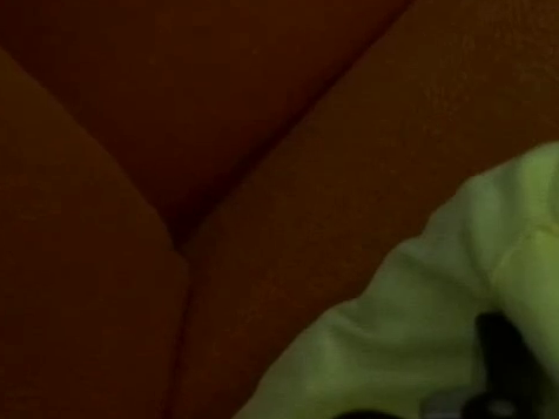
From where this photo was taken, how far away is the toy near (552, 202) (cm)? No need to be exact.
Roughly 16 cm
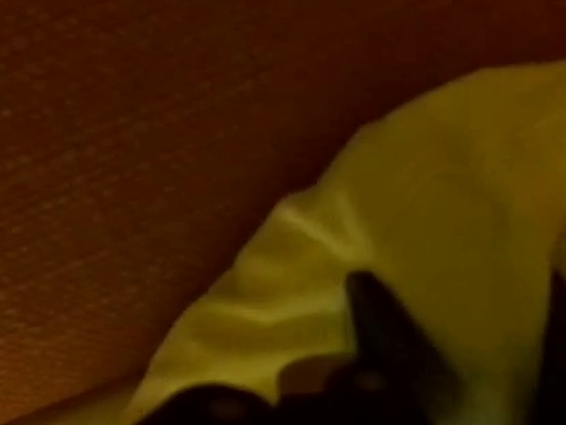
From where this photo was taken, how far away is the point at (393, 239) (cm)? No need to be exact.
Roughly 16 cm
